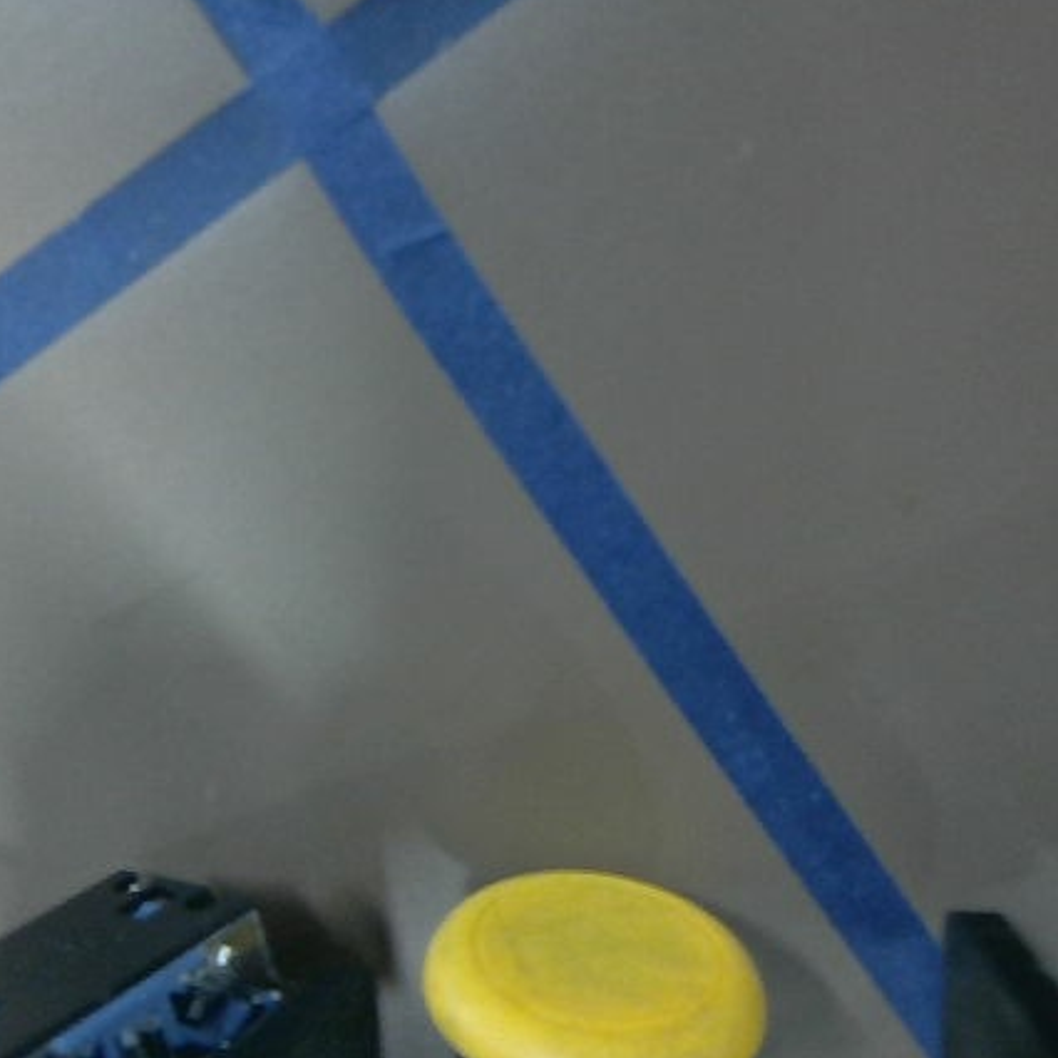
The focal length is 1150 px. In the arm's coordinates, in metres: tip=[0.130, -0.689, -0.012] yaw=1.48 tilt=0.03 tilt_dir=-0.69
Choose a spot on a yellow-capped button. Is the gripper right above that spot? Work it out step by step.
Yellow-capped button: at (589, 989)
Going straight down, the gripper lands at: (640, 961)
Offset right in the picture ≈ -0.007 m
Offset up in the picture ≈ 0.013 m (measured in the arm's xy plane; from this camera angle, the point appears below the landing spot)
Picture right, in the arm's axes = (cos(yaw), sin(yaw)) = (cos(1.48), sin(1.48)) = (0.091, 0.996)
Picture up, in the arm's axes = (-sin(yaw), cos(yaw)) = (-0.996, 0.091)
Move = offset right · picture right + offset up · picture up = -0.007 · (0.091, 0.996) + 0.013 · (-0.996, 0.091) = (-0.014, -0.006) m
New position = tip + move = (0.130, -0.689) + (-0.014, -0.006) = (0.116, -0.695) m
Length of the move = √((-0.014)² + (-0.006)²) = 0.015 m
Lined up (within 0.02 m)? 0.015 < 0.02, so yes
